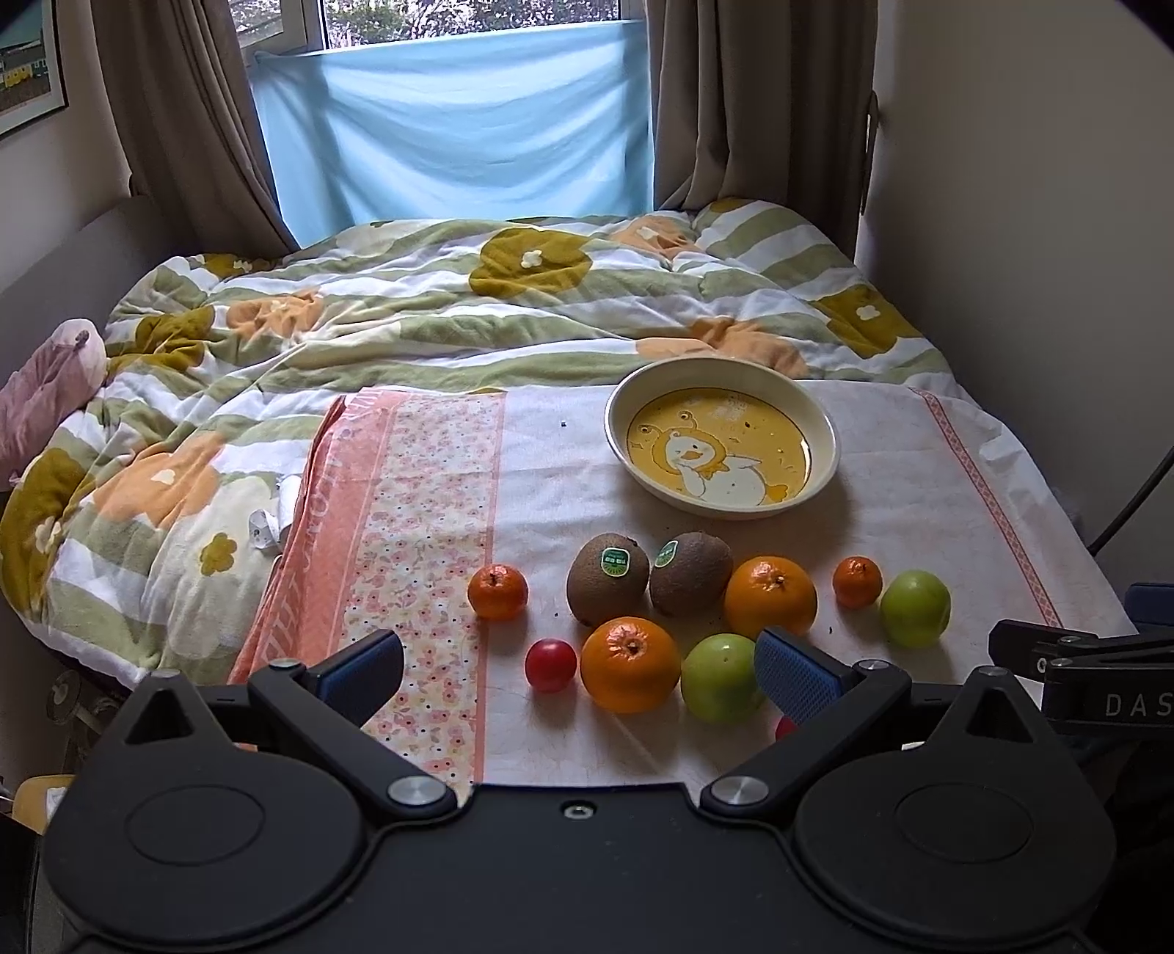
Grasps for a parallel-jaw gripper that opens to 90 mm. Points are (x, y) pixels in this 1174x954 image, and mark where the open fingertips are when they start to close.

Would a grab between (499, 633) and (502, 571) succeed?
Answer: Yes

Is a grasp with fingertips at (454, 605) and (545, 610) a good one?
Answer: Yes

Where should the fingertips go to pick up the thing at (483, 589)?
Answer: [[448, 599], [555, 602]]

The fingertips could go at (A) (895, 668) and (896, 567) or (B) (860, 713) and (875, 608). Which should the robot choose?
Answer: A

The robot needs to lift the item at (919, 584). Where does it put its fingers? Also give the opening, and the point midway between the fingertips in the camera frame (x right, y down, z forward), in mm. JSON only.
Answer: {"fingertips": [[879, 579], [947, 649]], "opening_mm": 74, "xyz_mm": [237, 74, 331]}

